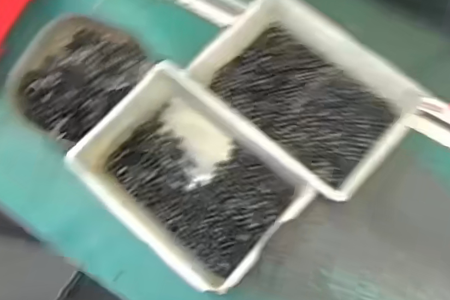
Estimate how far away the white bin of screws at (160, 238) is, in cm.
43.6
